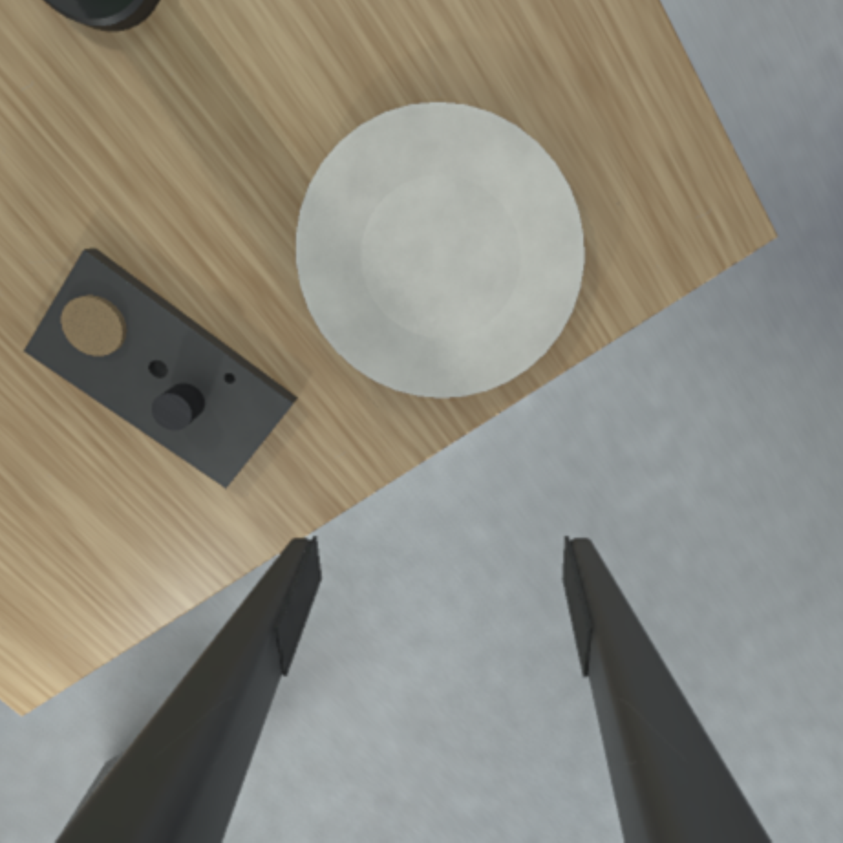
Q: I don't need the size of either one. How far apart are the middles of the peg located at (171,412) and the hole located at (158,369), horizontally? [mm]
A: ~33 millimeters
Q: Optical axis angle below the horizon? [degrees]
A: ~67°
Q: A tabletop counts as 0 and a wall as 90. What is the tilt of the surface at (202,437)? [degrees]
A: ~0°
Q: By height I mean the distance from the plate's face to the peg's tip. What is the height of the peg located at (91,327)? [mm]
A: ~6 millimeters
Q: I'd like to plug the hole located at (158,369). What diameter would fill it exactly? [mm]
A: ~16 millimeters
